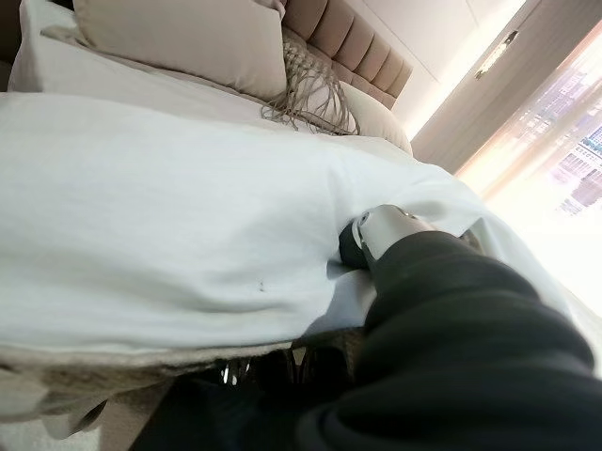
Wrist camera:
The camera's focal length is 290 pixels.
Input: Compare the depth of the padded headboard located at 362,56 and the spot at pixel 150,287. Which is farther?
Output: the padded headboard located at 362,56
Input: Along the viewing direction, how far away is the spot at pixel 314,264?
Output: 10.0 cm
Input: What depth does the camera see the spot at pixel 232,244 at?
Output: 8.8 cm
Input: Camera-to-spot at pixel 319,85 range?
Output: 103.7 cm
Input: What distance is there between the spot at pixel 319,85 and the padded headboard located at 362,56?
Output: 64.6 cm
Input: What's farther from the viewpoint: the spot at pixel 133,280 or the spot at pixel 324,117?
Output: the spot at pixel 324,117
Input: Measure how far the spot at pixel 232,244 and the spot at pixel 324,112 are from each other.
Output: 107.7 cm
